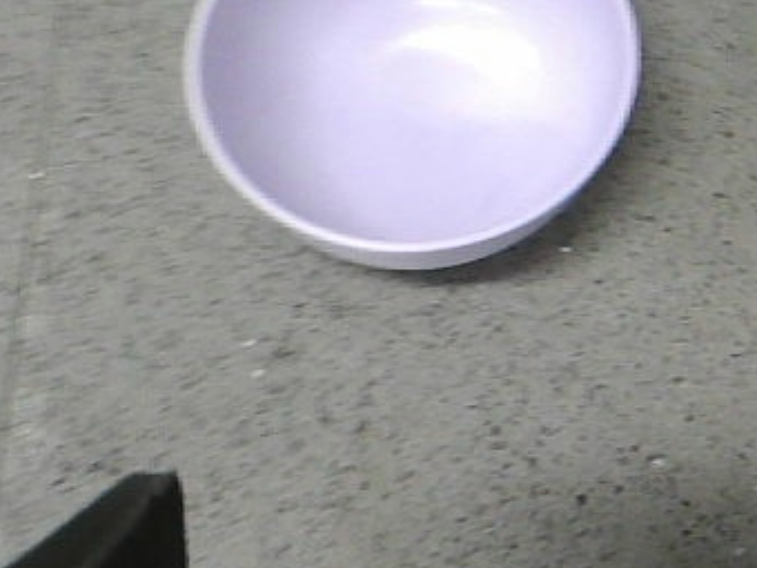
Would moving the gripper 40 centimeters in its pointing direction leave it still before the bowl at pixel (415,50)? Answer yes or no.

No.

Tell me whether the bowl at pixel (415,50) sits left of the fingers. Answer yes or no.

Yes.

